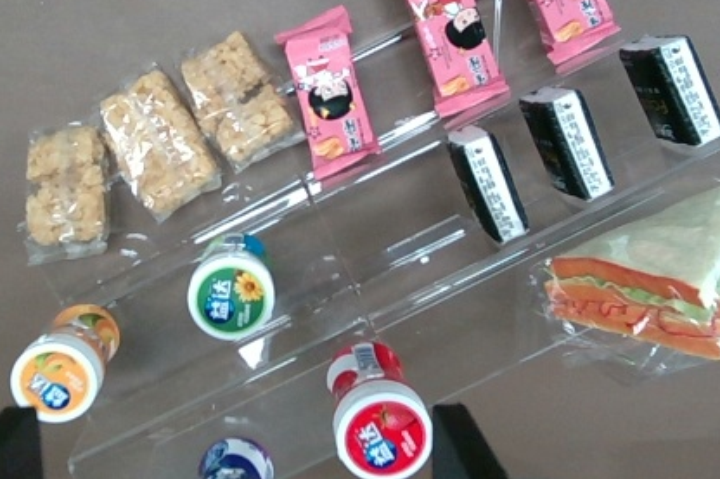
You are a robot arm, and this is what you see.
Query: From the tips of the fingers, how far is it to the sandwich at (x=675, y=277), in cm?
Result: about 29.9 centimetres
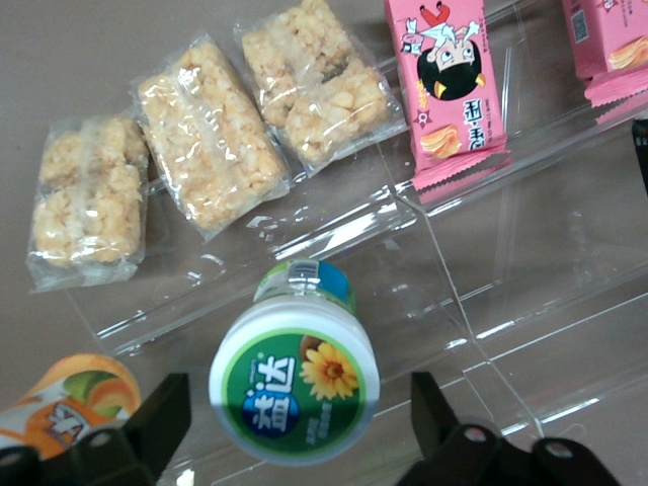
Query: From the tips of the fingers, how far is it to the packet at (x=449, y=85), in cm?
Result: about 16.4 centimetres
